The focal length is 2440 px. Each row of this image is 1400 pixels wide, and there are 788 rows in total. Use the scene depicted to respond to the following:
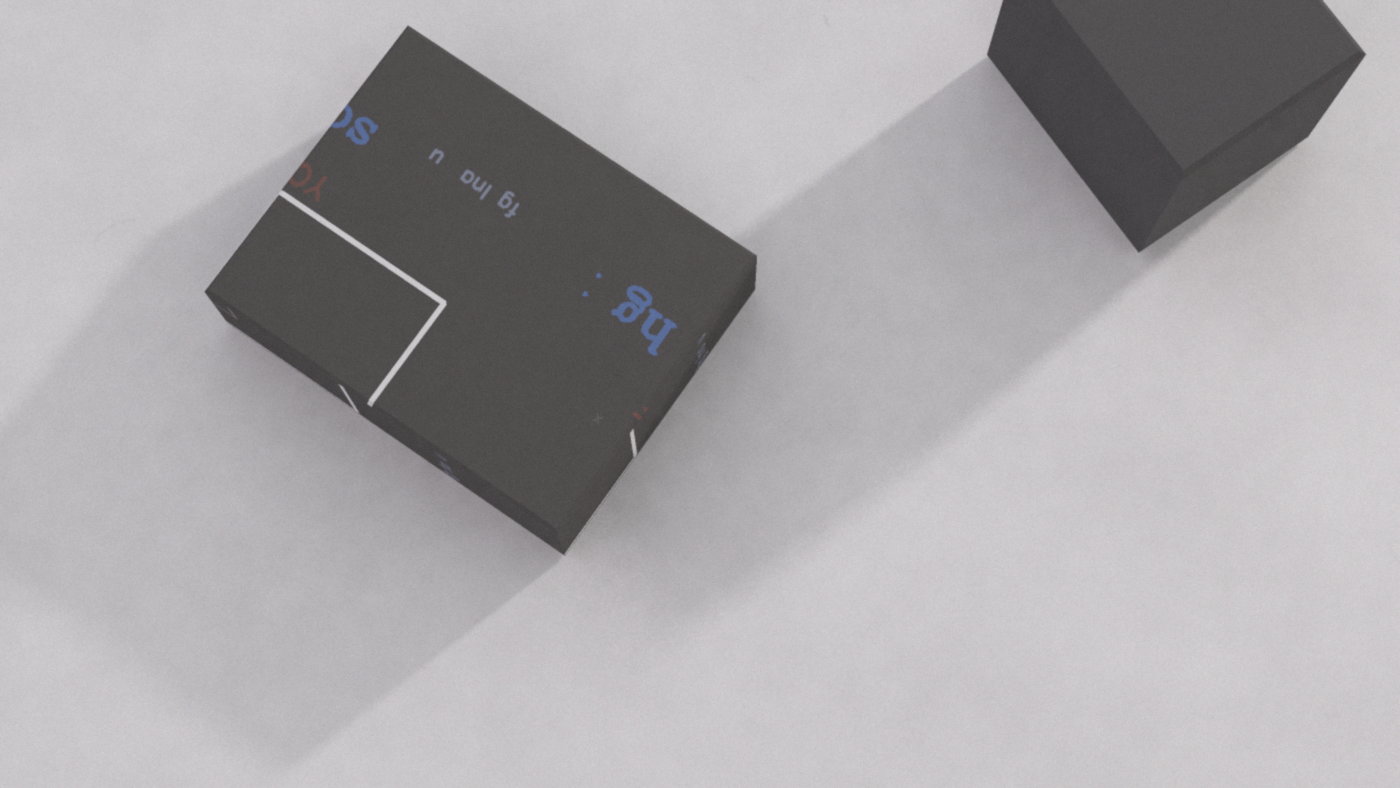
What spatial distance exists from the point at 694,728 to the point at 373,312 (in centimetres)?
10.7

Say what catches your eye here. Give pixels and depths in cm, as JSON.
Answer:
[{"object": "box", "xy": [485, 288], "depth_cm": 49.3}]

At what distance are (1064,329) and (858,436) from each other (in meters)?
0.05

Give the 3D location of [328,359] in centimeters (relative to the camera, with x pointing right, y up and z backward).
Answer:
(-7.5, 0.7, -49.0)

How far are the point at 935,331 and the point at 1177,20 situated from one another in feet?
0.28

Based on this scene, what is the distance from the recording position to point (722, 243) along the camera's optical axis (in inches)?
19.48

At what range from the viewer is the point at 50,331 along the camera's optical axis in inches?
20.44

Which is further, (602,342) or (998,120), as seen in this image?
(998,120)

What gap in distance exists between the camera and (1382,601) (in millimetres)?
504

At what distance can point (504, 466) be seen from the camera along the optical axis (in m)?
0.48

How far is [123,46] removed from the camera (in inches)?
21.03

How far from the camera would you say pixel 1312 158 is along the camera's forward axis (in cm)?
52.6

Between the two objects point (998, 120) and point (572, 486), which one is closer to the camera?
point (572, 486)

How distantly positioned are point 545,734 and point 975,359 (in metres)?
0.12

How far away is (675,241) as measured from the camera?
49.5 centimetres

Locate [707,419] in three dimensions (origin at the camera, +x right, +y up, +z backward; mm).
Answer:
(2, -5, -514)

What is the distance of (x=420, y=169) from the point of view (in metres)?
0.50
